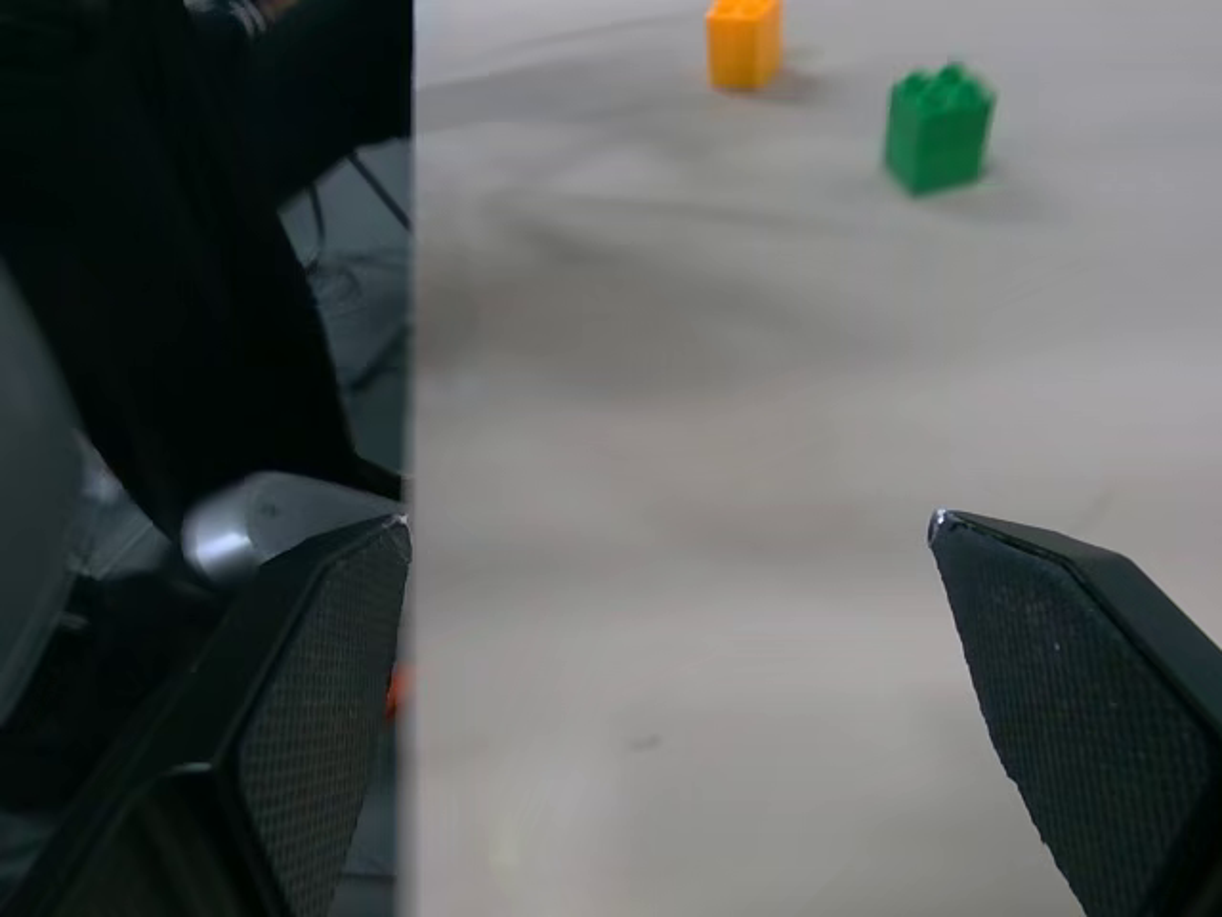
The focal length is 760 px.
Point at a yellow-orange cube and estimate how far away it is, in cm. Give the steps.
Position in the image: (739, 52)
Opposite edges: (707, 44), (779, 44)
Size in pixels = 779 - 707 = 72 px
Real size ~ 3.9 cm
Depth = focal length * real size / size in pixels = 760 * 3.9 / 72 = 41.2 cm
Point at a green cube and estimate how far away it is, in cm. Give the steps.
Position in the image: (940, 115)
Opposite edges: (933, 191), (945, 68)
Size in pixels = sqrt((945 - 933)**2 + (191 - 68)**2) = 124 px
Real size ~ 4.6 cm
Depth = focal length * real size / size in pixels = 760 * 4.6 / 124 = 28.2 cm
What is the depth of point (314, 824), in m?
0.07
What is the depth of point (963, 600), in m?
0.09
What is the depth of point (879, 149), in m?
0.33
